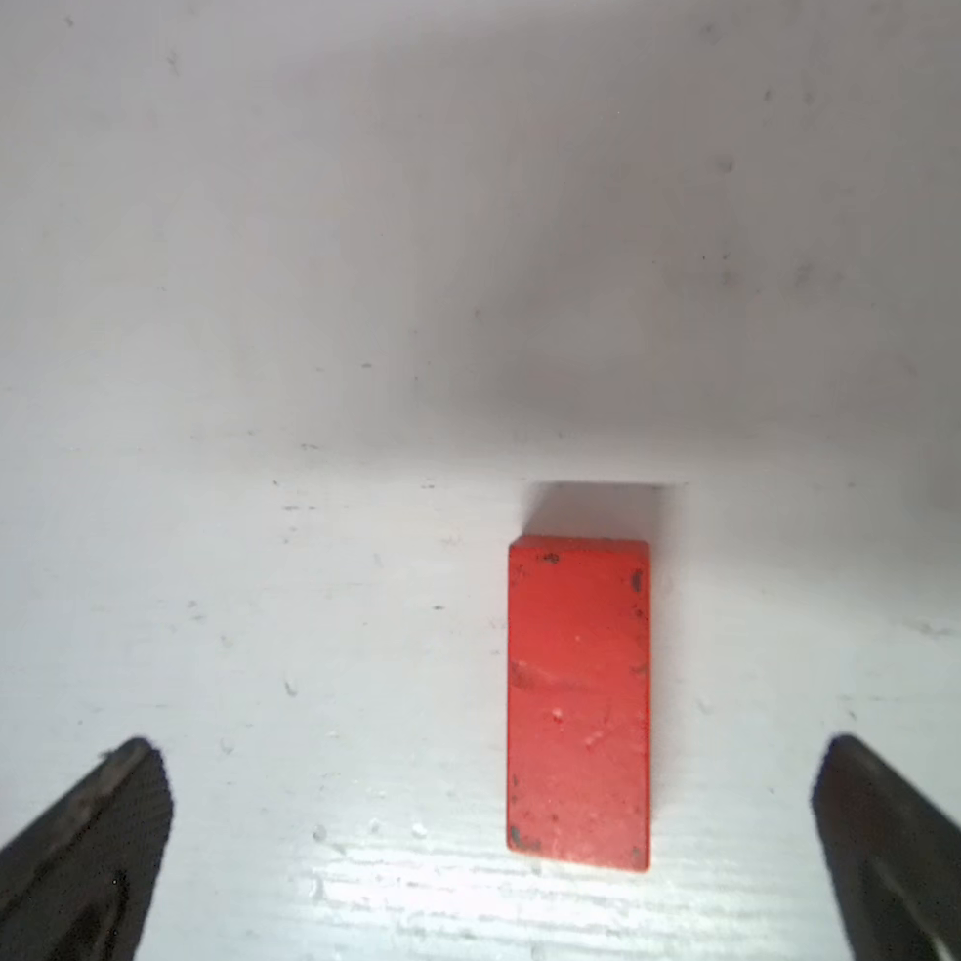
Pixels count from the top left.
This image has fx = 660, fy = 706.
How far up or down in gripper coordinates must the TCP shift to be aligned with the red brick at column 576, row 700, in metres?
down: 0.025 metres
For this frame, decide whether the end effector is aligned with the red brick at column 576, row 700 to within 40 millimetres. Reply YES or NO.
YES
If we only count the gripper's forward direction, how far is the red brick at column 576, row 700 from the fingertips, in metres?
around 0.033 metres
